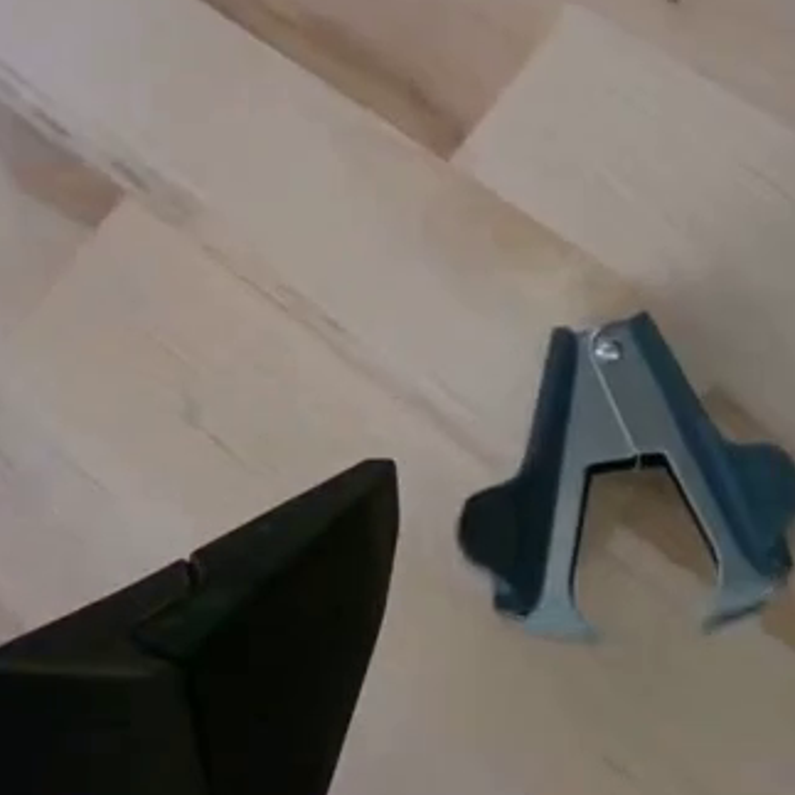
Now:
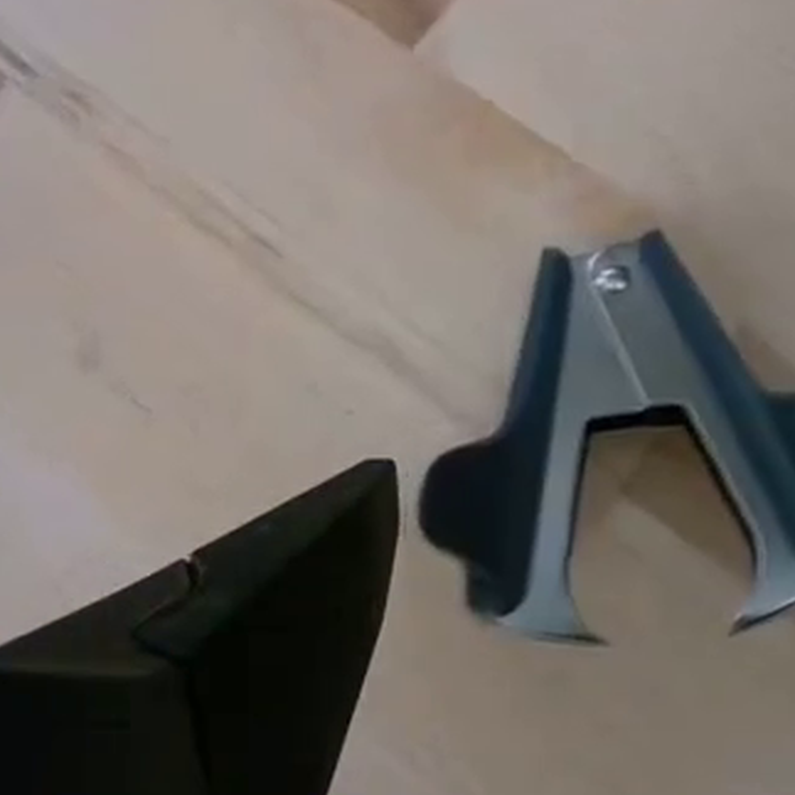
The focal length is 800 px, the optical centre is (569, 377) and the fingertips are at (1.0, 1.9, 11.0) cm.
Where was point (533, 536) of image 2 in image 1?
[546, 555]
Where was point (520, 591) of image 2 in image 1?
[535, 597]
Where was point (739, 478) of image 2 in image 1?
[705, 510]
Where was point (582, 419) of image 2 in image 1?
[584, 464]
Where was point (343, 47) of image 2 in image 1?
[392, 161]
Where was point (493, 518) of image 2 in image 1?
[514, 540]
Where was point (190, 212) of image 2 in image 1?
[269, 297]
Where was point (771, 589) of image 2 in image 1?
[729, 597]
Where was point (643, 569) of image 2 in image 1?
[635, 582]
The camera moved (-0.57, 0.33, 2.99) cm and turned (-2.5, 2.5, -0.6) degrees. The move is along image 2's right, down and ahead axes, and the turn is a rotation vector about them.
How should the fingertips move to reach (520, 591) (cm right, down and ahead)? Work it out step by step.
Same point in image 1: (535, 597)
Lens distortion: small
With the camera's turn undone = (535, 597) rotated by (2.5, -2.5, 0.6) degrees = (498, 560)
Parallax in y = 560 - 591 = -31 px
Pixels from centre = 560 - 377 = 183 px
Depth = (focal length * move down - pixels from centre * move ahead) / parallax = (800 * 0.33 - 183 * 2.99) / (-31) = (264 - 547.17) / (-31) = -283.17 / (-31) = 9.1 cm
Right of the camera = (x - centre x) * depth / focal length = (520 - 569) * 9.1 / 800 = -0.6 cm
Down from the camera = (y - centre y) * depth / focal length = (591 - 377) * 9.1 / 800 = 2.4 cm
Offset = (right, down, depth) - fingertips = (-0.6, 2.4, 9.1) - (1.0, 1.9, 11.0) = (-1.6, 0.5, -1.9) cm
Between the fingers? yes
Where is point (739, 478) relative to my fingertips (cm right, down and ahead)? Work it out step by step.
Same point in image 1: (705, 510)
Lens distortion: small
With the camera's turn undone = (705, 510) rotated by (2.5, -2.5, 0.6) degrees = (667, 475)
Parallax in x = 667 - 739 = -72 px
Pixels from centre = 667 - 569 = 98 px
Depth = (focal length * move right - pixels from centre * move ahead) / parallax = (800 * (-0.57) - 98 * 2.99) / (-72) = (-456 - 293.02) / (-72) = -749.02 / (-72) = 10.4 cm
Right of the camera = (x - centre x) * depth / focal length = (739 - 569) * 10.4 / 800 = 2.2 cm
Down from the camera = (y - centre y) * depth / focal length = (478 - 377) * 10.4 / 800 = 1.3 cm
Offset = (right, down, depth) - fingertips = (2.2, 1.3, 10.4) - (1.0, 1.9, 11.0) = (1.2, -0.6, -0.6) cm
Between the fingers? yes
